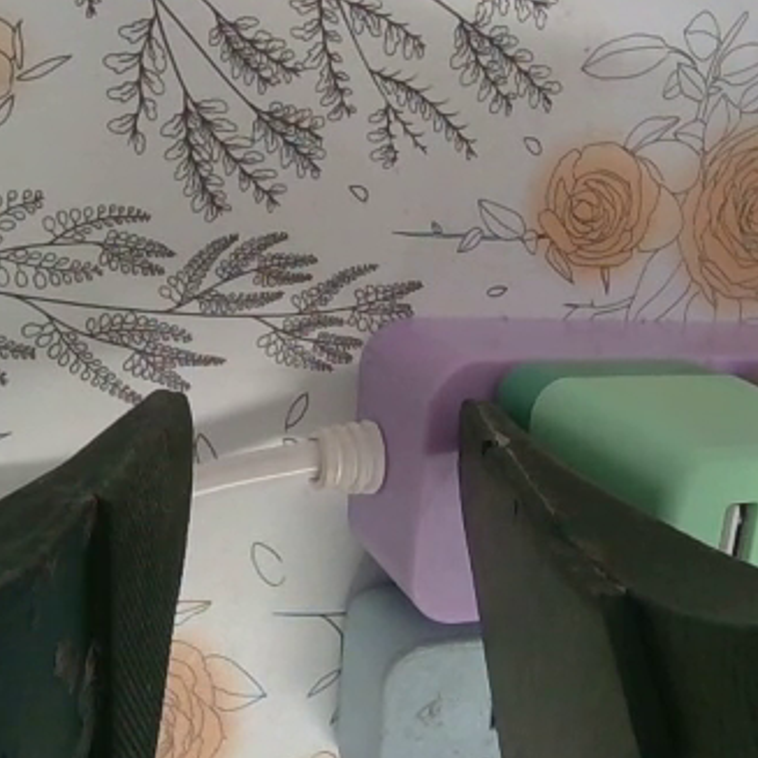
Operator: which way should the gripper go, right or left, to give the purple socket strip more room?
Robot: Left
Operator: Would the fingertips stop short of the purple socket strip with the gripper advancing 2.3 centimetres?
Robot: No
